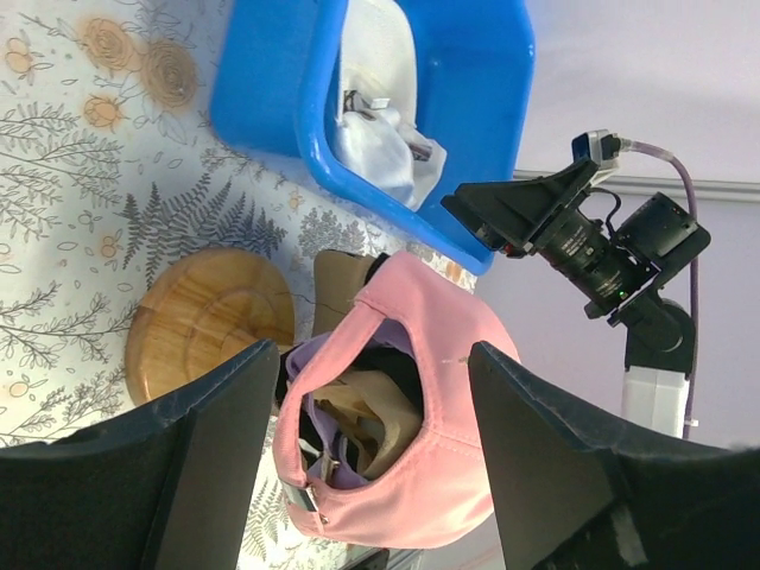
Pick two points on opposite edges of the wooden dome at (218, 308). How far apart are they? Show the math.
Actual size ≈ 13.8 cm
Endpoints: (125, 345), (285, 283)
Size in pixels = sqrt((285 - 125)^2 + (345 - 283)^2) = 172 px
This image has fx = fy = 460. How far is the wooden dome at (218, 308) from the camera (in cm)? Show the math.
Distance from the camera = focal length * actual size / size in pixels = 460 * 13.8 / 172 = 36.9 cm
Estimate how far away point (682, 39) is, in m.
0.524
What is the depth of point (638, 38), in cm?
53.9
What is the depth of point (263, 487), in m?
0.470
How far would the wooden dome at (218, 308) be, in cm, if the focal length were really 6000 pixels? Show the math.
Distance from the camera = focal length * actual size / size in pixels = 6000 * 13.8 / 172 = 481.4 cm
